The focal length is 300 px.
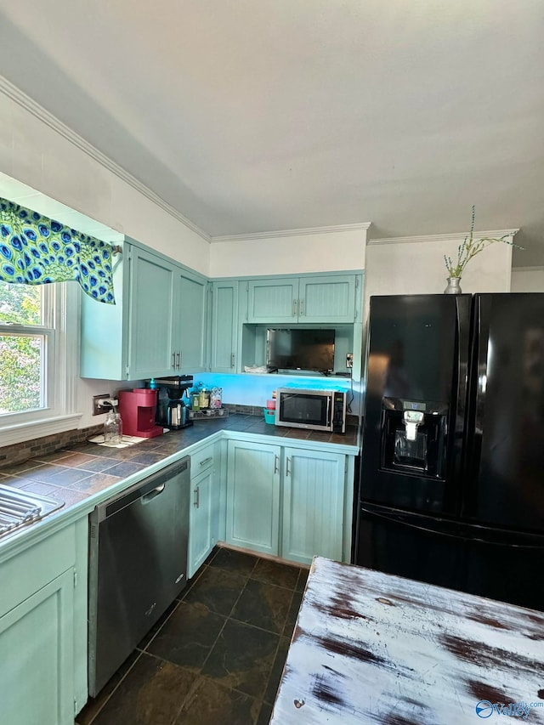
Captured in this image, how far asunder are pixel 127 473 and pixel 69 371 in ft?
2.57

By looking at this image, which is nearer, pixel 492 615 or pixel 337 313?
pixel 492 615

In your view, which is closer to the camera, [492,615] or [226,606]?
[492,615]

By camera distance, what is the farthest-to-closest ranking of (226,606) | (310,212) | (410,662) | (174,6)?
(310,212) → (226,606) → (174,6) → (410,662)

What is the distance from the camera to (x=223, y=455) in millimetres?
2238

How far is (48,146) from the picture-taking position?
1.34 metres

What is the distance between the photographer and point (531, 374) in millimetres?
1454

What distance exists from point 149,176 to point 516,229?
259cm

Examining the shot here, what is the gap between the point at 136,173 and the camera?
173cm

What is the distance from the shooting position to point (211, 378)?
9.62 feet

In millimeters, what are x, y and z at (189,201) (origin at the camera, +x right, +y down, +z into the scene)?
(-559, -1094, 2031)

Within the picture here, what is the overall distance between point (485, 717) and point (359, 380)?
1935 millimetres

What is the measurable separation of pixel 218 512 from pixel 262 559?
1.52 feet

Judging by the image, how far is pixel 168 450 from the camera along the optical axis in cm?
179

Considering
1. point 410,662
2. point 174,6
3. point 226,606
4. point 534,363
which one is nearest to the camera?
point 410,662

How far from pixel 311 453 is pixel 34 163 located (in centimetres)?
211

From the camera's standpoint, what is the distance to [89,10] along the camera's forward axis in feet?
2.96

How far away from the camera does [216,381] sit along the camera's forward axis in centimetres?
292

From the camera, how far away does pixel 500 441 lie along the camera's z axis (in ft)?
4.89

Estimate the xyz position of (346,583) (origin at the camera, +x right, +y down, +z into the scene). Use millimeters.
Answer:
(209, 622, 839)

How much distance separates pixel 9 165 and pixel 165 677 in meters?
2.32

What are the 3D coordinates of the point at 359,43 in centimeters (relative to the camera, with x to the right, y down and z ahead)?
(29, -104, 97)

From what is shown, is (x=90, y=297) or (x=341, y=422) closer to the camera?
(x=90, y=297)
